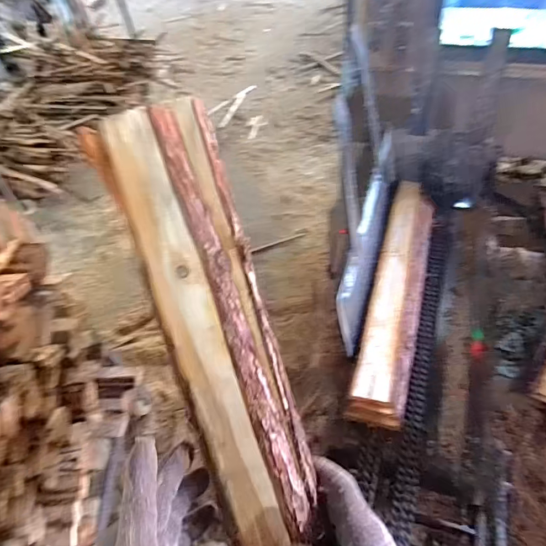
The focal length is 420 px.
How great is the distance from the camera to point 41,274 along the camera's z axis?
96.2cm

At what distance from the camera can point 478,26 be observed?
82.9 cm

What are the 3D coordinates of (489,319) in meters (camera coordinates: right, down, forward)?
(0.404, 0.088, 0.754)

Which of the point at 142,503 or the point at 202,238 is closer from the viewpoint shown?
the point at 142,503

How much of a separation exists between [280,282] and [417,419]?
1330 mm

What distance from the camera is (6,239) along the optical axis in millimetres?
888

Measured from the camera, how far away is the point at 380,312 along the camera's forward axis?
70.4 centimetres

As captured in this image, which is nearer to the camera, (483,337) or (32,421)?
(483,337)

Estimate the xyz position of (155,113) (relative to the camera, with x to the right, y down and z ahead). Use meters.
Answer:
(-0.098, -0.133, 0.375)

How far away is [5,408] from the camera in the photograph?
0.792 meters

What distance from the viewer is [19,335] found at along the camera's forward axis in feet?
2.784

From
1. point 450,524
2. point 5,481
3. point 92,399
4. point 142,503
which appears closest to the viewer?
point 142,503

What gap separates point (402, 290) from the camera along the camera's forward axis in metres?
0.729

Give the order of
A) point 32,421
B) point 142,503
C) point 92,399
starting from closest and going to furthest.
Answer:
point 142,503 → point 32,421 → point 92,399

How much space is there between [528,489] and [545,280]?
88.9cm

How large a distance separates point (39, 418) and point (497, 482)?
91.1cm

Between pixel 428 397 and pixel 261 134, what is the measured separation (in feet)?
7.726

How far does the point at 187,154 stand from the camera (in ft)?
1.255

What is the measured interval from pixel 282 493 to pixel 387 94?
874 mm

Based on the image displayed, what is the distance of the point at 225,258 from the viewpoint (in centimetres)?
37.0

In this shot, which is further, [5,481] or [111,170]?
[5,481]

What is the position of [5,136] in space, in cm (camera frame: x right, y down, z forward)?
(-139.1, -70.3, 235.3)

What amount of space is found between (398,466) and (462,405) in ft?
0.483
